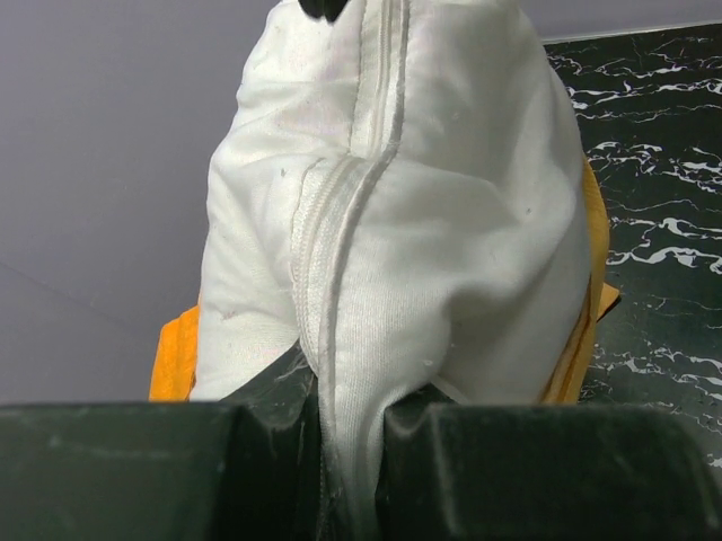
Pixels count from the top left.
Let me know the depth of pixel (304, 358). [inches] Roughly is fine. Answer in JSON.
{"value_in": 4}
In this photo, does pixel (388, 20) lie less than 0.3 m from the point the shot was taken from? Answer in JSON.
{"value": true}
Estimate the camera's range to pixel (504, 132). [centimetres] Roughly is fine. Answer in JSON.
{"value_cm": 15}
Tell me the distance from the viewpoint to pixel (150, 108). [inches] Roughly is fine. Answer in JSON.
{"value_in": 25}
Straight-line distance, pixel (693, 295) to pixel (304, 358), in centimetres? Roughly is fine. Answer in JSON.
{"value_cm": 54}
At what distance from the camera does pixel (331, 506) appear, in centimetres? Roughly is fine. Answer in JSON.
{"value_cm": 8}
